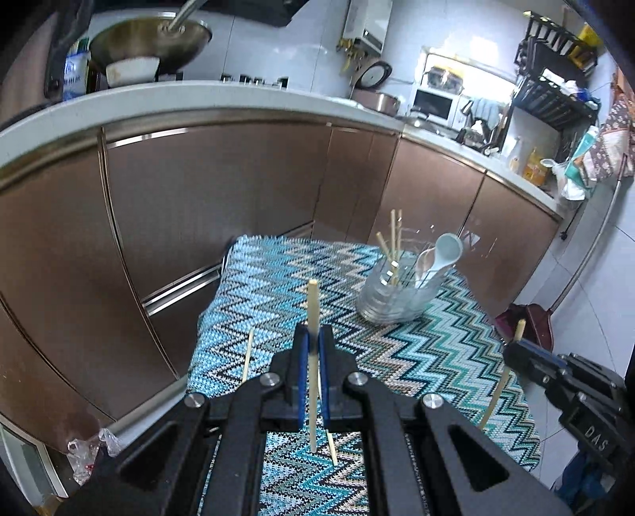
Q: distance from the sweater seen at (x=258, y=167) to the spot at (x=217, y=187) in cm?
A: I can't tell, because I don't see any sweater.
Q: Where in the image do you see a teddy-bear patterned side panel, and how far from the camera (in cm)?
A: I can't tell, because I don't see any teddy-bear patterned side panel.
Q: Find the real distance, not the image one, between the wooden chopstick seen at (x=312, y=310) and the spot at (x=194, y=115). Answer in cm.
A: 36.8 centimetres
